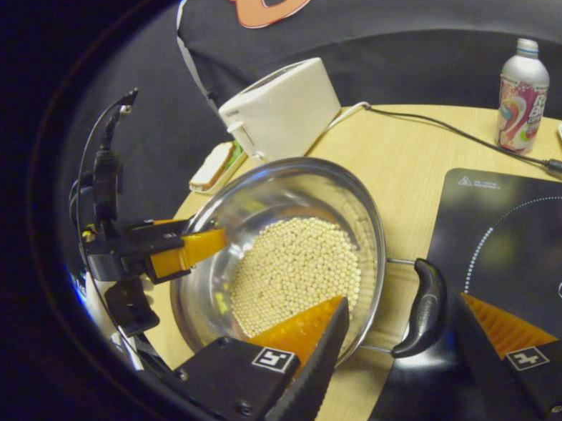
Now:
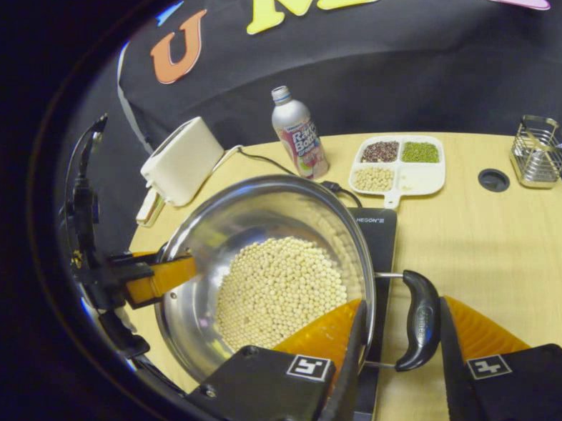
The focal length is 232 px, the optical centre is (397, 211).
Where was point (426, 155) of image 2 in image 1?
out of view
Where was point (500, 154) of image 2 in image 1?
out of view
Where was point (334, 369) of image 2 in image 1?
on the gripper
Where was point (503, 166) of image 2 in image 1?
out of view
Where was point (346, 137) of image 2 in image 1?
hidden
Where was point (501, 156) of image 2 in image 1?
out of view
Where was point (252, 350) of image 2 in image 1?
on the gripper
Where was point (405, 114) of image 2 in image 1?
out of view
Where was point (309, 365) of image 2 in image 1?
on the gripper
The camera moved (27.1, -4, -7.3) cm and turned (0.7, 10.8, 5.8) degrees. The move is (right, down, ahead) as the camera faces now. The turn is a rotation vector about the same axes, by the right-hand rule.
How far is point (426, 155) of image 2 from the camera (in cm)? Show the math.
Match in image 1: out of view, so can't triangulate
Estimated depth ≈ 39.0 cm
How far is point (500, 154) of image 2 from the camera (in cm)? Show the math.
Match in image 1: out of view, so can't triangulate
Estimated depth ≈ 38.6 cm
